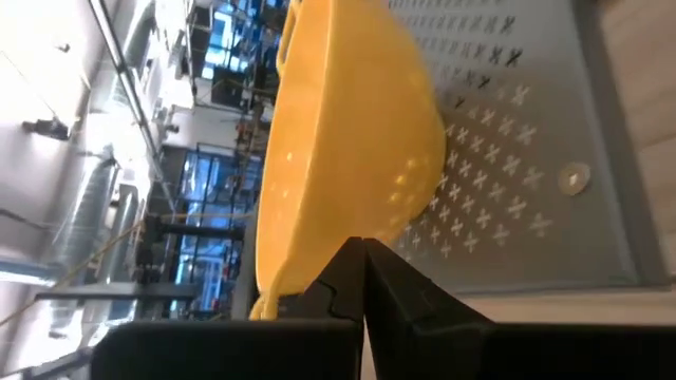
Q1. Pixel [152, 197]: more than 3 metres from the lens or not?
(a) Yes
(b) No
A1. a

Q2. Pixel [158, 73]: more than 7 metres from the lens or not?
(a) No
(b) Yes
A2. a

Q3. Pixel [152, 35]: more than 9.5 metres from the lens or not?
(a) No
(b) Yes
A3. a

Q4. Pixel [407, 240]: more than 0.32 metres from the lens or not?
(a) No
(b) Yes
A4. a

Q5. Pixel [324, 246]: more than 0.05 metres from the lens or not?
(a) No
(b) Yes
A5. b

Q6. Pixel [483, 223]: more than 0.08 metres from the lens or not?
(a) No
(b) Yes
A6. b

